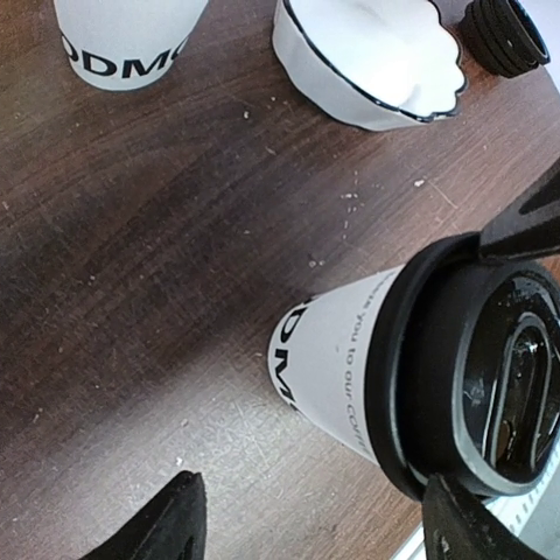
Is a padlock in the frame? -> no
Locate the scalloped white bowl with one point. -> (375, 58)
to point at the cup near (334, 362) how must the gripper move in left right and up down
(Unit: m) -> right: 0.006 meters and up: 0.019 meters
